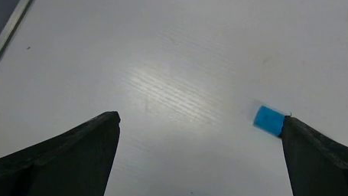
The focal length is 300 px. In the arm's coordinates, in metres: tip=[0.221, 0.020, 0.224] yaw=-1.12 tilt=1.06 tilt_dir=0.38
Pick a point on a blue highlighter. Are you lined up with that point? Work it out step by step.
Blue highlighter: pixel (270, 119)
Where the gripper would land if lowered straight down: (185, 133)
Offset right in the image ≈ 0.100 m
Offset up in the image ≈ 0.016 m
Image right, in the arm's axes = (cos(yaw), sin(yaw)) = (cos(-1.12), sin(-1.12)) = (0.436, -0.900)
Image up, in the arm's axes = (-sin(yaw), cos(yaw)) = (0.900, 0.436)
Move = offset right × image right + offset up × image up = 0.100 × (0.436, -0.900) + 0.016 × (0.900, 0.436) = (0.058, -0.083) m
Goal = tip + move = (0.221, 0.020) + (0.058, -0.083) = (0.279, -0.063) m
Distance to move = √(0.058² + (-0.083)²) = 0.101 m
Lined up (within 0.02 m)? 0.101 ≥ 0.02, so no
